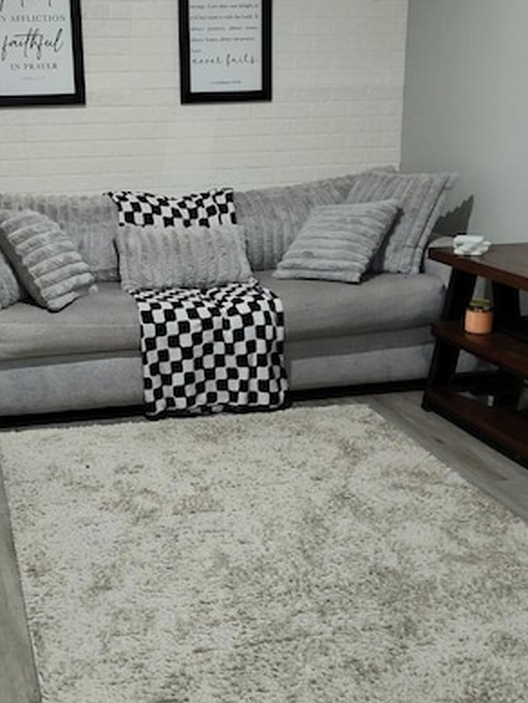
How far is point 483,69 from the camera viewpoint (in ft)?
15.2

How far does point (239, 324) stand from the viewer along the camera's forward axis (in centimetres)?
403

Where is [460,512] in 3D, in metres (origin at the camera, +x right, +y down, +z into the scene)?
(0.61, 0.50, 3.17)

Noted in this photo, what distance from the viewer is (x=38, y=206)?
4471mm

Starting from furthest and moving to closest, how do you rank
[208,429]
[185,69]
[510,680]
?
1. [185,69]
2. [208,429]
3. [510,680]

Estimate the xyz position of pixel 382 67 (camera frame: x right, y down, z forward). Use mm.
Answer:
(596, -1447, 5245)

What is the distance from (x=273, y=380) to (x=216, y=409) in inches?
10.4

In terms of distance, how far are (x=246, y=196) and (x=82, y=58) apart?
3.30 feet

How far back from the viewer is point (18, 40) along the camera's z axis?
4.59 meters

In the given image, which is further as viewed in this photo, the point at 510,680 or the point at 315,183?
the point at 315,183

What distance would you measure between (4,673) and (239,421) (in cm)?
185

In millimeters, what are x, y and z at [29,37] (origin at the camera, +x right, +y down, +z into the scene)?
(-1084, -1452, 4601)

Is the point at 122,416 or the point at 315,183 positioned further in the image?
the point at 315,183

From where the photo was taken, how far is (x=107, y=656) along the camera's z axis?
90.4 inches

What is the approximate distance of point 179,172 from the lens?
16.4 feet

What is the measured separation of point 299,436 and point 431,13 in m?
2.39

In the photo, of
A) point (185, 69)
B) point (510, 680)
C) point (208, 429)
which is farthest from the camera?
point (185, 69)

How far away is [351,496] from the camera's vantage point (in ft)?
10.7

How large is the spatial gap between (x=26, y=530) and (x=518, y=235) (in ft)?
8.43

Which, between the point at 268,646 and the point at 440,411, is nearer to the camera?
the point at 268,646

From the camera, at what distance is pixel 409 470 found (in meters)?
3.49

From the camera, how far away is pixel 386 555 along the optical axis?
285 cm

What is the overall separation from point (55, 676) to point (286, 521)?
3.35 feet
